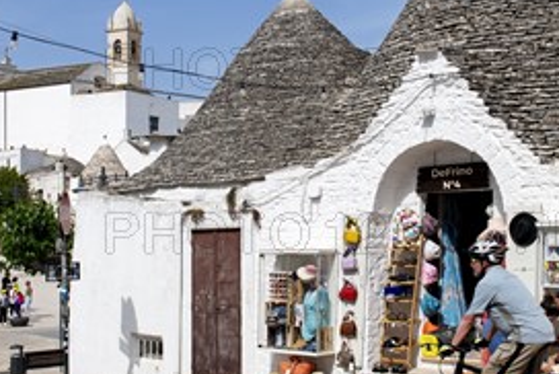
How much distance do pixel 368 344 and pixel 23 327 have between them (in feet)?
81.3

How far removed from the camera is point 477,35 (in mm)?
16152

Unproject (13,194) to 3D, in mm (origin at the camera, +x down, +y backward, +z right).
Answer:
(404, -70053, -15675)

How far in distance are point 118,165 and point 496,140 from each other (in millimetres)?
30866

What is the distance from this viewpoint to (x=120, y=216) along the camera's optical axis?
60.5ft

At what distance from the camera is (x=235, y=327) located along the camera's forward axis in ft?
54.0

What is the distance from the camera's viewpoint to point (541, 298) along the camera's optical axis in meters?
13.2

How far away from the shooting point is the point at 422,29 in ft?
56.1

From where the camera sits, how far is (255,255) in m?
16.2

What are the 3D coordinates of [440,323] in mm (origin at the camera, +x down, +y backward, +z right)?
(1736, -15092, 2055)

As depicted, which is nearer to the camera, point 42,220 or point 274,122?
point 274,122

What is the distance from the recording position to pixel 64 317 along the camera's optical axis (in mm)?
15702

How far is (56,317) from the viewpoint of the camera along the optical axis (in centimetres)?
4157

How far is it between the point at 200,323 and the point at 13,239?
21.2 meters

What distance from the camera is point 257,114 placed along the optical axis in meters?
20.3

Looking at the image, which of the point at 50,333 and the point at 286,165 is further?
the point at 50,333

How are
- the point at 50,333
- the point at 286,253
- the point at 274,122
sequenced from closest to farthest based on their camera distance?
the point at 286,253, the point at 274,122, the point at 50,333

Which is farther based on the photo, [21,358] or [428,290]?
[21,358]

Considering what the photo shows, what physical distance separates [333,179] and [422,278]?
177cm

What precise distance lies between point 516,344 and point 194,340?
27.6 feet

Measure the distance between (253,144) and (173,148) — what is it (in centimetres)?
189

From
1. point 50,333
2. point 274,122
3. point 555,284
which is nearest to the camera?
point 555,284

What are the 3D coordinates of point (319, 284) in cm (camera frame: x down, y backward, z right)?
(126, -1536, 52)
